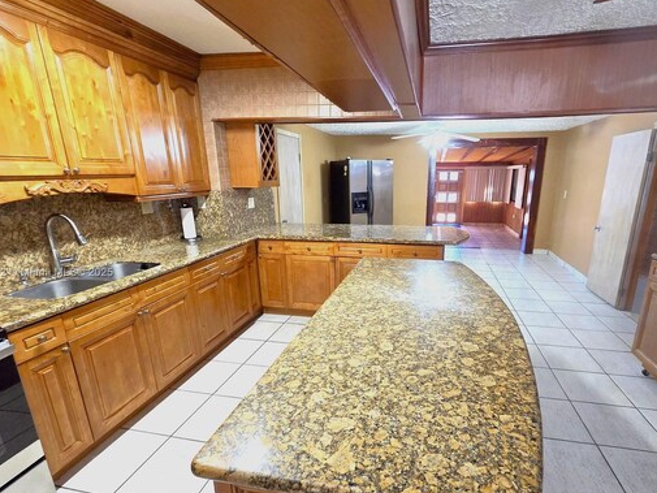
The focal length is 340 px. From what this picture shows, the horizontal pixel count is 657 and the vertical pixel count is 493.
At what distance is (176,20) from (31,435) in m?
2.40

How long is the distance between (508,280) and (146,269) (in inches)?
171

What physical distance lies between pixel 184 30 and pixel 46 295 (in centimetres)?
192

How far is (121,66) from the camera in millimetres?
2406

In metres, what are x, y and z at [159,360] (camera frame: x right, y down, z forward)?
(-1.08, 0.75, 2.29)

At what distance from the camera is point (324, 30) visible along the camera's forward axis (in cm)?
79

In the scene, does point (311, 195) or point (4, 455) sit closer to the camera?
point (4, 455)

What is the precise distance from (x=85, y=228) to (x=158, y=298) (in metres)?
0.75

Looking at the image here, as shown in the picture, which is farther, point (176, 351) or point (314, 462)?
point (176, 351)

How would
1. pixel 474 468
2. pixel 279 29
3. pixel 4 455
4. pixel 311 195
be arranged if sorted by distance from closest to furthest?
pixel 474 468 → pixel 279 29 → pixel 4 455 → pixel 311 195

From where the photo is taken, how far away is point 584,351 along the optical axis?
2584mm

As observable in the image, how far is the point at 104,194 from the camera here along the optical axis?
264 cm

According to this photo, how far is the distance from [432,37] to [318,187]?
3.99m

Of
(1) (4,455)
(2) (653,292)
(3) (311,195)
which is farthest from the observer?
(3) (311,195)

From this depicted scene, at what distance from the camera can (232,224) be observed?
3.53 m

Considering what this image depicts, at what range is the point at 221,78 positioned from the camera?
308 cm

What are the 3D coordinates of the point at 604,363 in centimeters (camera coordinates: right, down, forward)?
(217, 92, 240)

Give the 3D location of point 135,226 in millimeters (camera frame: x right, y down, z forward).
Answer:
(-1501, -136, 2896)

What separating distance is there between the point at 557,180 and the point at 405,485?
21.9 feet

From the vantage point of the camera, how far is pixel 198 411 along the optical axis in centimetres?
219

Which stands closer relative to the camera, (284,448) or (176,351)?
(284,448)

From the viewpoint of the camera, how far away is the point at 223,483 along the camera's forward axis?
80cm

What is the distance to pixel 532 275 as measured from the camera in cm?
476
